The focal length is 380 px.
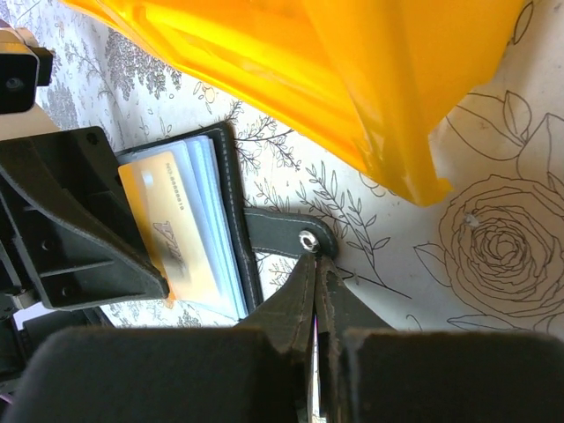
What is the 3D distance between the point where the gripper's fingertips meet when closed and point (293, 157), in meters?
0.043

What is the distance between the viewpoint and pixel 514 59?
8.7 centimetres

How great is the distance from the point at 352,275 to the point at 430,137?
60 millimetres

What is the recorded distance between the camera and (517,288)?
9.6cm

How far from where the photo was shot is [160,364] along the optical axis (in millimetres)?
33

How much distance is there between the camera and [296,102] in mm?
97

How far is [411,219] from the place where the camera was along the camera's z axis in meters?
0.117

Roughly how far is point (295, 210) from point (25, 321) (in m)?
0.468

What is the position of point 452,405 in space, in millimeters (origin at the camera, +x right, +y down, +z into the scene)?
(13, 15, 28)

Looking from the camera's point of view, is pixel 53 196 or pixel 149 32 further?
pixel 53 196

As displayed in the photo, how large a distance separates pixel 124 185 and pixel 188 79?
0.074m

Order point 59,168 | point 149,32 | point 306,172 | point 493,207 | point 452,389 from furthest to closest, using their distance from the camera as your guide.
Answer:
point 59,168
point 306,172
point 149,32
point 493,207
point 452,389

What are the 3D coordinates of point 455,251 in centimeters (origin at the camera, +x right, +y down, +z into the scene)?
(5.1, 1.2, 10.8)

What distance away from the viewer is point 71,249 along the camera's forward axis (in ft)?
0.756

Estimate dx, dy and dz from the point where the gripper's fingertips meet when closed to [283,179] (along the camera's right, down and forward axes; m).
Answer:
(-0.013, -0.034, 0.014)

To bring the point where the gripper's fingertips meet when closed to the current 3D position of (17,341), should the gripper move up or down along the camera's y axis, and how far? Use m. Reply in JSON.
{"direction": "down", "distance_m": 0.131}

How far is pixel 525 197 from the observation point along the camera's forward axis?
90mm

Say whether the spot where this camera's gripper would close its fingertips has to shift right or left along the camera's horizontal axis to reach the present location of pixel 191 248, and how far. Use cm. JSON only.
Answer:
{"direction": "left", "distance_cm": 6.2}

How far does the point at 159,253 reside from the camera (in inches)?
9.14

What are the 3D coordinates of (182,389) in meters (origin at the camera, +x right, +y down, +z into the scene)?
(-0.008, 0.014, 0.031)

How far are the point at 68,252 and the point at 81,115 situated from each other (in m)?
0.182

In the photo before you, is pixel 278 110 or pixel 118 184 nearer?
pixel 278 110

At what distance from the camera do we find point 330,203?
0.472ft

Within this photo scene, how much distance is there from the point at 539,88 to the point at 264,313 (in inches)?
3.26

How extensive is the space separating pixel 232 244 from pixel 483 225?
12.2cm

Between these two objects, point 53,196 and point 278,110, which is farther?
point 53,196

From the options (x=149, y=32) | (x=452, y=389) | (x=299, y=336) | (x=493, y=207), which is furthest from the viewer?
(x=149, y=32)
